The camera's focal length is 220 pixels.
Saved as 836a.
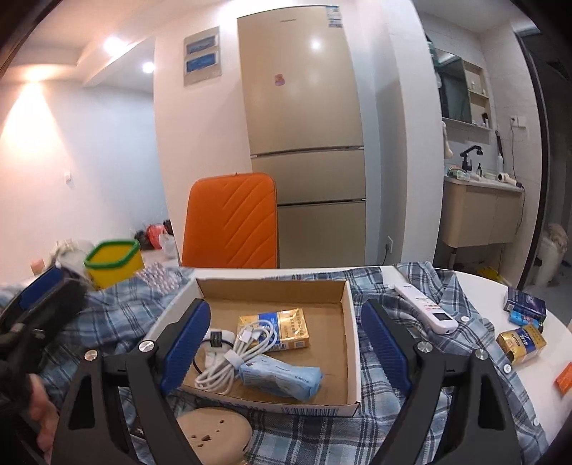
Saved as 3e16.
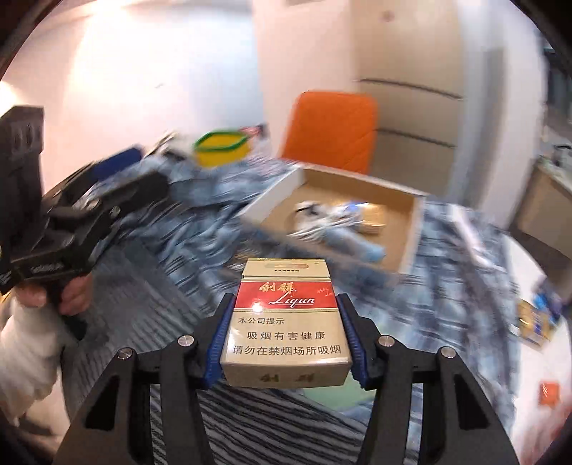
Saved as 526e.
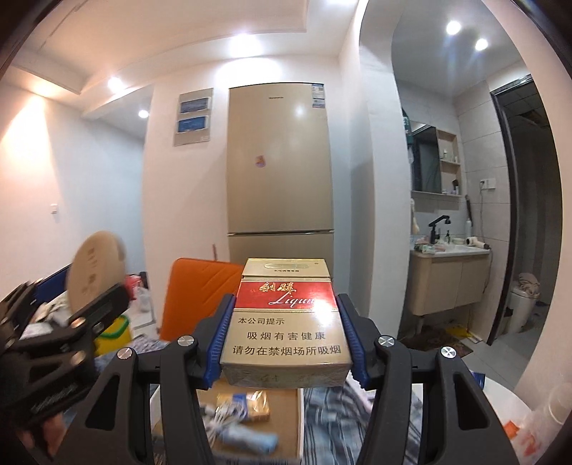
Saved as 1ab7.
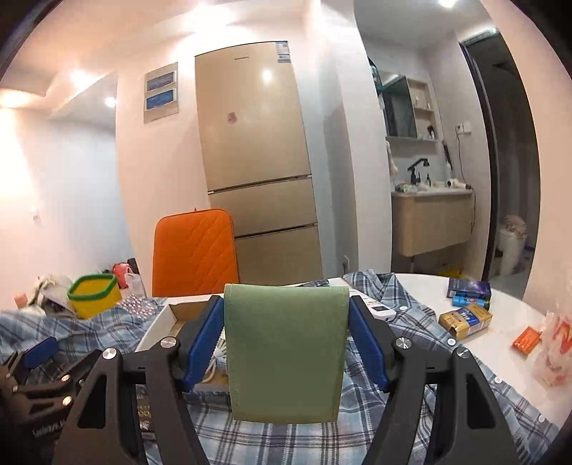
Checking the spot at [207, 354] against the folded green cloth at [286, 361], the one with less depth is the spot at [207, 354].
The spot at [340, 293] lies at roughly 0.112 m from the camera.
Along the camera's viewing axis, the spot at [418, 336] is 0.218 m out.
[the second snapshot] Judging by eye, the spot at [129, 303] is 0.214 m from the camera.
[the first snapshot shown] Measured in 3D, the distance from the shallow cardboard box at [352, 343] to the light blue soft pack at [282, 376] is 0.080 m.
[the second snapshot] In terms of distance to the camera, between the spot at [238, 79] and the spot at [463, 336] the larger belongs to the spot at [238, 79].
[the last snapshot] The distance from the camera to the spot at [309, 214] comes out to 1.098 m.
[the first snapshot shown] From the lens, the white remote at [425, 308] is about 0.236 m away.
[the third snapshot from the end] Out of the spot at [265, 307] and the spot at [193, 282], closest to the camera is the spot at [265, 307].
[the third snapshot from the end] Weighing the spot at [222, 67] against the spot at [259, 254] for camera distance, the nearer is the spot at [259, 254].
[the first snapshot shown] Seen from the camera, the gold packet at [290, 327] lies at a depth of 0.254 m.
